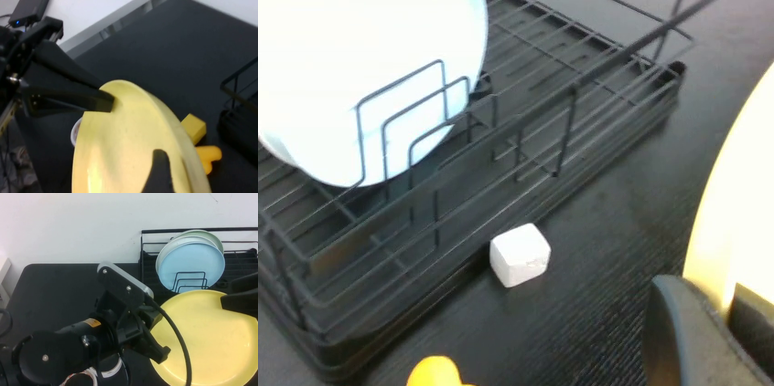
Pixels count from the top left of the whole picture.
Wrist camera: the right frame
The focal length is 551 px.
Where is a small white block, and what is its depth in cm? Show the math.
Location: (520, 255)
Endpoints: (491, 267), (548, 242)
Size in pixels = sqrt((548 - 491)**2 + (267 - 242)**2) = 62 px
Actual size ~ 4.8 cm
Depth = focal length * actual size / size in pixels = 551 * 4.8 / 62 = 42.7 cm
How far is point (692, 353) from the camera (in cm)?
8.1
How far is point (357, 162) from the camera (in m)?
0.431
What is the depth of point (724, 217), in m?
0.111
